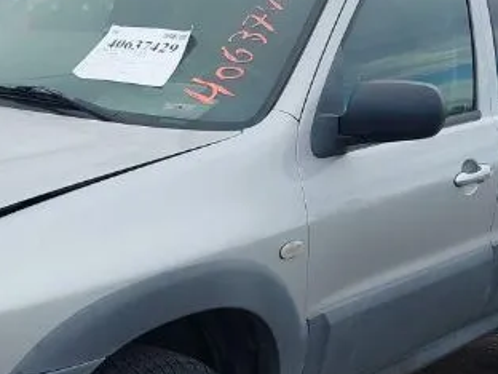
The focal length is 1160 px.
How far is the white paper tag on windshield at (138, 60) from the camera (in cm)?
332.0
